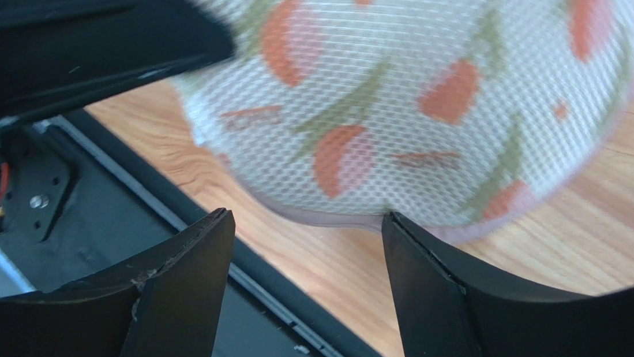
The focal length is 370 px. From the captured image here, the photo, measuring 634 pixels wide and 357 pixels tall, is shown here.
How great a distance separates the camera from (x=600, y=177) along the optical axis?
0.165 metres

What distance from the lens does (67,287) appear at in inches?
2.94

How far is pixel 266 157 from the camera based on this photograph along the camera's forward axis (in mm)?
140

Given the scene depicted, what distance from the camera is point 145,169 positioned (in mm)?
257

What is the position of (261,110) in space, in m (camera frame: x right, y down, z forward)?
(-0.020, -0.024, 0.134)

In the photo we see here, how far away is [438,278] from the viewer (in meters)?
0.086

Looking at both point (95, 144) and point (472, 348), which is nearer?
point (472, 348)

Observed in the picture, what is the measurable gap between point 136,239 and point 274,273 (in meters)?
0.106

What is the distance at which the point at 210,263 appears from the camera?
11.8 cm

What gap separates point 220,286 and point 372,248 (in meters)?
0.094

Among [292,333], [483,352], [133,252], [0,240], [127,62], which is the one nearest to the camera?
[483,352]

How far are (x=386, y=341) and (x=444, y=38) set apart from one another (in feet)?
0.502

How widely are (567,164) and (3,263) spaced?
397 millimetres

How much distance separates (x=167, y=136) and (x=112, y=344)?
206mm

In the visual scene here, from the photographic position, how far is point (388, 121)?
5.21 inches

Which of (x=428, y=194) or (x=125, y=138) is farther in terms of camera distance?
(x=125, y=138)

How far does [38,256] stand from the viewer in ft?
0.938

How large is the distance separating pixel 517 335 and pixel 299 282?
17.1 cm

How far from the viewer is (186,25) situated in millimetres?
117

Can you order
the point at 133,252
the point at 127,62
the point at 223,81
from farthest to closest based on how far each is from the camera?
1. the point at 133,252
2. the point at 223,81
3. the point at 127,62

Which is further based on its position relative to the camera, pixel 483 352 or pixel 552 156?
pixel 552 156

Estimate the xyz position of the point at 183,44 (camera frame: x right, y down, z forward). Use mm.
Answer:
(-43, -43, 118)

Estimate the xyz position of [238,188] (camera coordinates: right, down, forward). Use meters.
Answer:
(-0.049, 0.006, 0.229)
